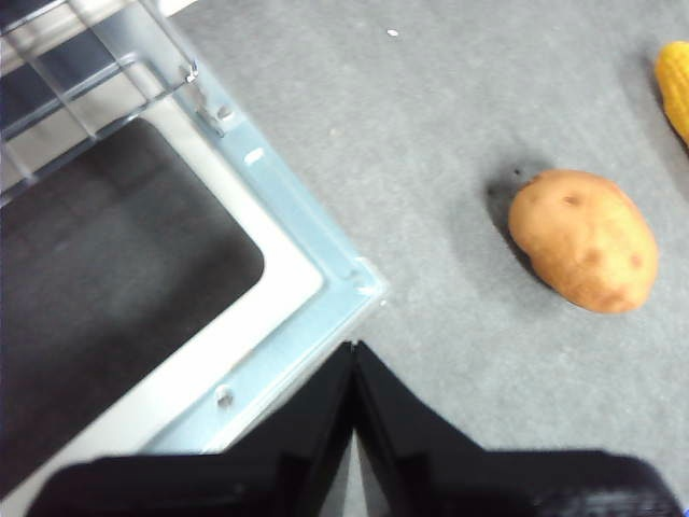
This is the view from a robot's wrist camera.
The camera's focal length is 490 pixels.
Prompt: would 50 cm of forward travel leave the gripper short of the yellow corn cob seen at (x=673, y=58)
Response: Nope

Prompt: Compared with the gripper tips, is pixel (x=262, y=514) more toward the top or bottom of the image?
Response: Bottom

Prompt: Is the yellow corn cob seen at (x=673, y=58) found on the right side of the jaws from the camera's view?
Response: Yep

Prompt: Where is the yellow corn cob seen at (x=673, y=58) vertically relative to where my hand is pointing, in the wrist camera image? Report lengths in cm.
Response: Up by 8.3 cm

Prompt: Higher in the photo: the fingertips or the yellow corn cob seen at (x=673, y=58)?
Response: The yellow corn cob seen at (x=673, y=58)

